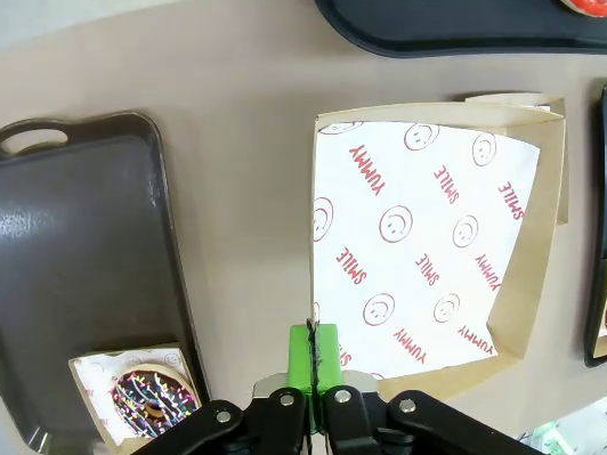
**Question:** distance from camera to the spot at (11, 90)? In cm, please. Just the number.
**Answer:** 34.0

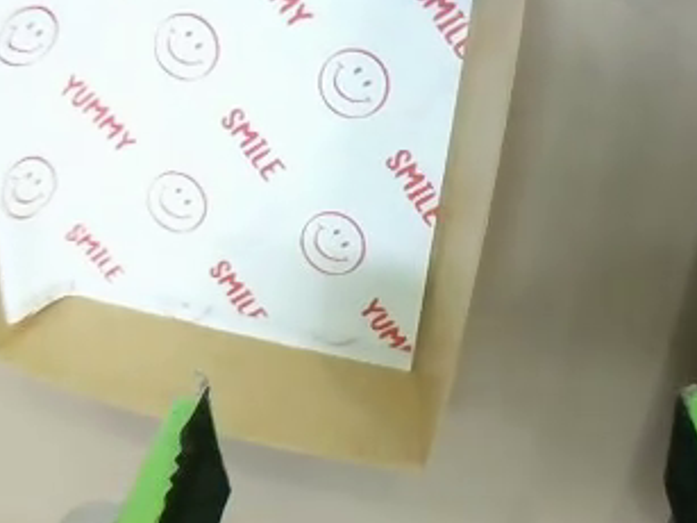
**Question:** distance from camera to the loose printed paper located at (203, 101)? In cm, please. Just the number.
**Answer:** 21.3

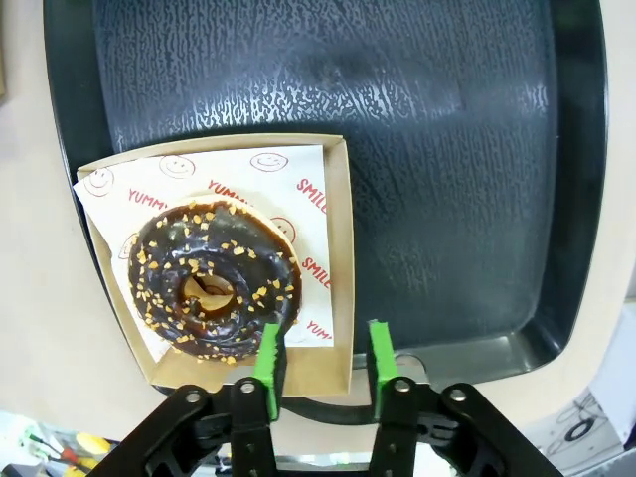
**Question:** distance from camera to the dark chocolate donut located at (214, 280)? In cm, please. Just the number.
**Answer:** 17.2

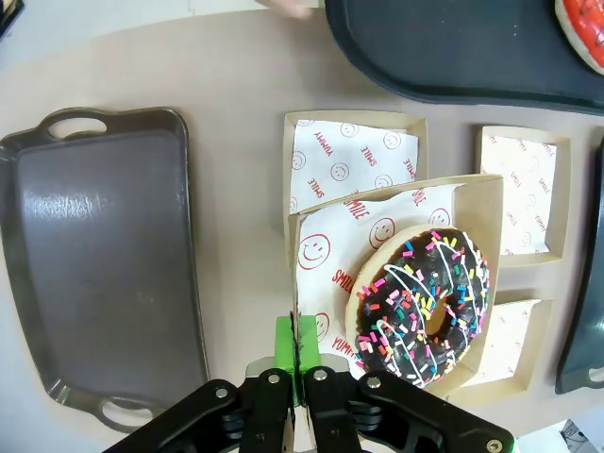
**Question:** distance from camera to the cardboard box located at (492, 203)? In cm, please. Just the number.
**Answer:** 16.4

